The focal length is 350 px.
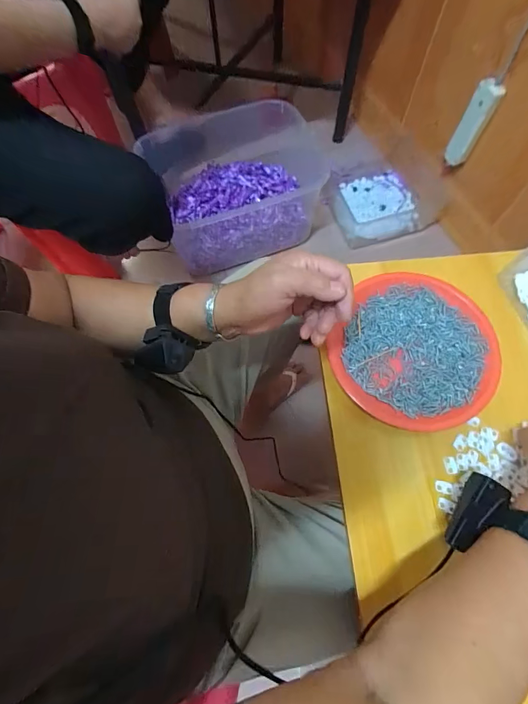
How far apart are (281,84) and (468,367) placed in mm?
1232

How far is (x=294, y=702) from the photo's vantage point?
0.672 feet

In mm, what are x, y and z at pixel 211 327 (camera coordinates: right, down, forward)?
(-49, -23, 325)

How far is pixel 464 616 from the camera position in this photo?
0.248 m

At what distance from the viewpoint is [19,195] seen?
588mm

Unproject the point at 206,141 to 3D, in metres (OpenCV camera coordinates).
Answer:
(-0.226, -0.823, 1.380)

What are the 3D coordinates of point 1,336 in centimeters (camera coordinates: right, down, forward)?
(-17.0, -1.0, 22.8)

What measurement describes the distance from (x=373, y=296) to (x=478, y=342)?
0.134 m

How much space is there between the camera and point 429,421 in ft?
1.279

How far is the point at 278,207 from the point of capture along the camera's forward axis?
1029mm

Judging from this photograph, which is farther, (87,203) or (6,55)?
(87,203)

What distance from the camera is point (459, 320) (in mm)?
435

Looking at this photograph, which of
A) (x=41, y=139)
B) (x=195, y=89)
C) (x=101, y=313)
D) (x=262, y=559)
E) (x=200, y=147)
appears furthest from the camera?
(x=200, y=147)

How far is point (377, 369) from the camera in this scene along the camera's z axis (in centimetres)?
42.9

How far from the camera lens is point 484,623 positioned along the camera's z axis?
23.9 centimetres

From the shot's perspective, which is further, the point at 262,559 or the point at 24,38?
the point at 24,38

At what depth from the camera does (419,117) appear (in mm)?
1236

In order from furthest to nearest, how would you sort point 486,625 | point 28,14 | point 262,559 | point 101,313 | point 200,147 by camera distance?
point 200,147
point 28,14
point 262,559
point 101,313
point 486,625

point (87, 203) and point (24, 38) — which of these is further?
point (87, 203)

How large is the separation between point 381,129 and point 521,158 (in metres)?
0.606

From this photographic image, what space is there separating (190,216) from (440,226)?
78.5 centimetres

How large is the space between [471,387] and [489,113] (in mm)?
799

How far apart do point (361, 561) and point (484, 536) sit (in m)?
0.129
